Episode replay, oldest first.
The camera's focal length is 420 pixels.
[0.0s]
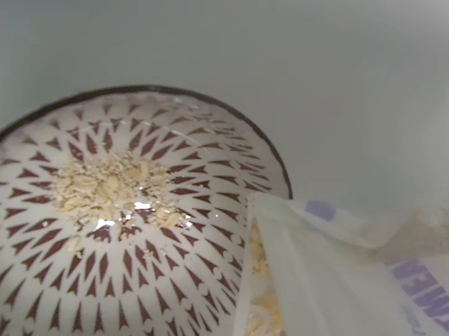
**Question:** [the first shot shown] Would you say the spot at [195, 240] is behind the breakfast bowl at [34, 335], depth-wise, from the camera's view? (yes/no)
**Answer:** yes

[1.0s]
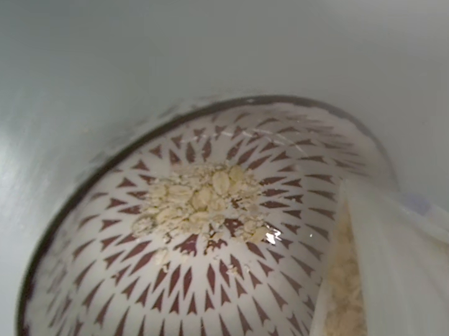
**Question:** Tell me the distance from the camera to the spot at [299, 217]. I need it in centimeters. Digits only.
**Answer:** 16.5

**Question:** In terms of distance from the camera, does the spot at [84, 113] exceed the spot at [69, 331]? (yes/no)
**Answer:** yes

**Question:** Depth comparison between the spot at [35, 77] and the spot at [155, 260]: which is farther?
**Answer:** spot at [155, 260]

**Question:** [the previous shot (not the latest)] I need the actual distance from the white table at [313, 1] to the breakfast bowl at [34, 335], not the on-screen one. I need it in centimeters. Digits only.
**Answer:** 17.4

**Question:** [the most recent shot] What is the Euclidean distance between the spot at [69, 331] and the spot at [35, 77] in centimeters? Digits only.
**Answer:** 6.7

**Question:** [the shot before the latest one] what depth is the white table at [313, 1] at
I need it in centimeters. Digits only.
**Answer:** 20.3

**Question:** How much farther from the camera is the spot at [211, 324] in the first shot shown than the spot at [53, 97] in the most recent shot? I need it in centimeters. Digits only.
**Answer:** 4.2

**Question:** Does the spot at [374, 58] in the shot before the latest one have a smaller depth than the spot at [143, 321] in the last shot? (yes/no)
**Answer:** no

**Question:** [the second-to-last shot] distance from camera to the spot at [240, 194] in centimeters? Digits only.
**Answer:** 18.1

